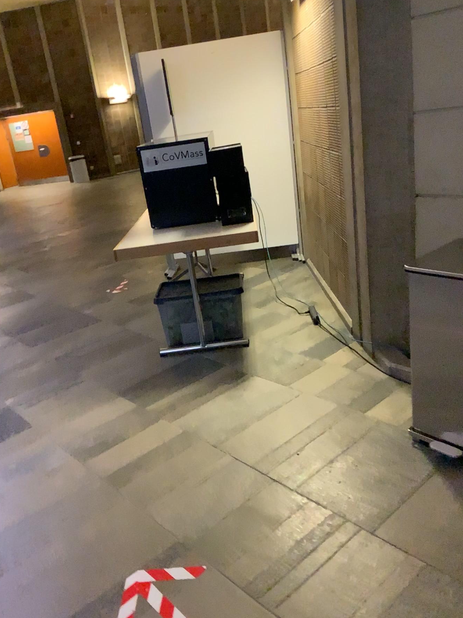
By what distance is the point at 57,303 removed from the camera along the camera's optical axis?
4818 millimetres

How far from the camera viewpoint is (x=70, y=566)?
6.24 feet

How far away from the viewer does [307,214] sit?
177 inches

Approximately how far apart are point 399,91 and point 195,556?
2.19 meters

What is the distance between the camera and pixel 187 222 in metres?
3.54

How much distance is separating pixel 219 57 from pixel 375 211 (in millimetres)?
2606

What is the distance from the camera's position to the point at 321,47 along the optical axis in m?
3.23

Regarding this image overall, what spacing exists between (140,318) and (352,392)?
197cm

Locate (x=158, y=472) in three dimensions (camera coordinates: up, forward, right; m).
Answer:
(-0.70, 2.35, -0.31)

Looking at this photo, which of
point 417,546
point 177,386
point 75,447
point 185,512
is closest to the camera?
point 417,546

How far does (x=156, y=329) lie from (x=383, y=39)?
2.33 meters

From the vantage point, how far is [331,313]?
3.81 m

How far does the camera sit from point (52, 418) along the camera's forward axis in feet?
9.61

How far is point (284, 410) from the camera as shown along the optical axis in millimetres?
2695

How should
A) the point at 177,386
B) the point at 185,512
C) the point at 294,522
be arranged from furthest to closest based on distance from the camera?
the point at 177,386 → the point at 185,512 → the point at 294,522

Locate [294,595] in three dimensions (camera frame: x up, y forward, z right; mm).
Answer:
(-869, 1680, 192)

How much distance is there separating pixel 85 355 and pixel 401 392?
2049 mm

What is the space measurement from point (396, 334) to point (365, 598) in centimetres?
157

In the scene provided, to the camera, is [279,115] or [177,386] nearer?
[177,386]

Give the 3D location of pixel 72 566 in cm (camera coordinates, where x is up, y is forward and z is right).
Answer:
(-89, 190, -55)

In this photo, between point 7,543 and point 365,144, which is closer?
point 7,543

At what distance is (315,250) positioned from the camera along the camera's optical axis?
177 inches
